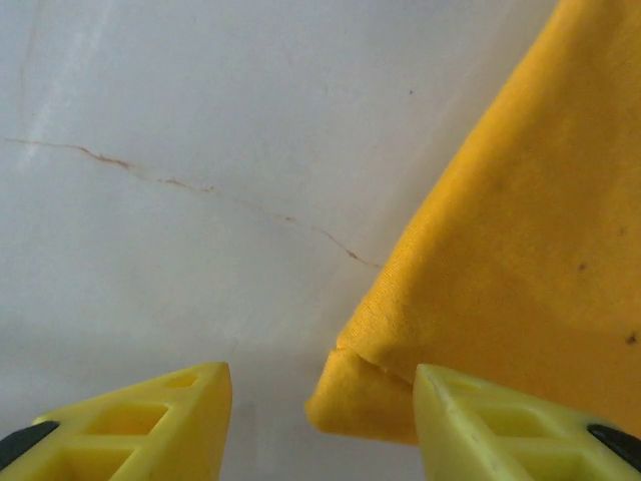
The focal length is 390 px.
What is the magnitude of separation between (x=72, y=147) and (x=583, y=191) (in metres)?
0.15

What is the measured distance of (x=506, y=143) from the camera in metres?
0.11

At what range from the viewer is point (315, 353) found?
0.13m

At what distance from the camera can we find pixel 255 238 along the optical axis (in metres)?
0.12

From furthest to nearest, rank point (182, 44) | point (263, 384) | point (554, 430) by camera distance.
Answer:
point (263, 384)
point (182, 44)
point (554, 430)

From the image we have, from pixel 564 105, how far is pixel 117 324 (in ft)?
0.48

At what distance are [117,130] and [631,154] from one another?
15.1 cm

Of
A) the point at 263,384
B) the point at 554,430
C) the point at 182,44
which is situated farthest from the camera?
the point at 263,384

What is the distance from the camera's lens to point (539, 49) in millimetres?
108

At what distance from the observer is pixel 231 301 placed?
0.405 feet

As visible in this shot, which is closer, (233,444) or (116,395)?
(116,395)

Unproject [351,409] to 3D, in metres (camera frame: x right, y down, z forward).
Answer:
(0.010, 0.052, 0.120)

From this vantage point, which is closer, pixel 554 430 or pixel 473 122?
pixel 554 430

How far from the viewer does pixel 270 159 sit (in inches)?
4.49

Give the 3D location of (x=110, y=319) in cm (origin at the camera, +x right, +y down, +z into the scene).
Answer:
(-6.4, 2.4, 12.0)

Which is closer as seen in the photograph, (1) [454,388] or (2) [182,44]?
(1) [454,388]

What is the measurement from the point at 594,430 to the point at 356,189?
8.0cm

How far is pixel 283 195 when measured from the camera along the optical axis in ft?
0.38

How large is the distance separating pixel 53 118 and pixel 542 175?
0.457 ft

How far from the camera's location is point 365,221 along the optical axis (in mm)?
122

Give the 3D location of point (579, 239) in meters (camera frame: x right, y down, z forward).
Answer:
(0.083, 0.000, 0.124)

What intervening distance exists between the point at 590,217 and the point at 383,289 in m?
0.07

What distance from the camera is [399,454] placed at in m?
0.15
